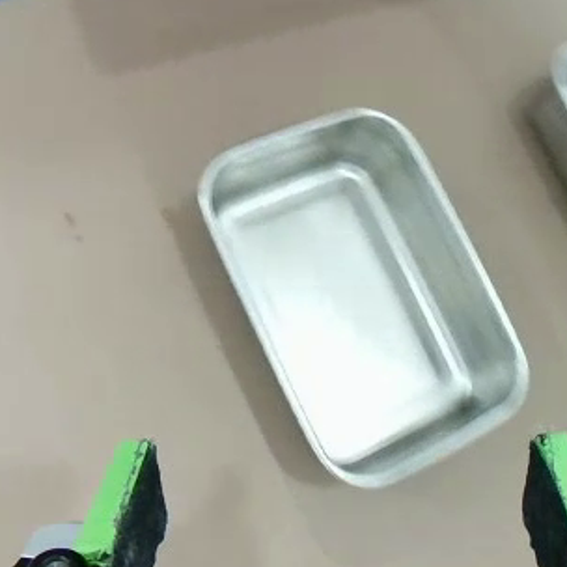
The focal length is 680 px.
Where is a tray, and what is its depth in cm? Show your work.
Location: (379, 319)
Endpoints: (284, 131), (445, 453)
Size in pixels = sqrt((445 - 284)^2 + (453 - 131)^2) = 360 px
True size ≈ 16.7 cm
Depth = focal length * true size / size in pixels = 680 * 16.7 / 360 = 31.5 cm
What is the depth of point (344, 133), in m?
0.331
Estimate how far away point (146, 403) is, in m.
0.293
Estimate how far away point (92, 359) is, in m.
0.292
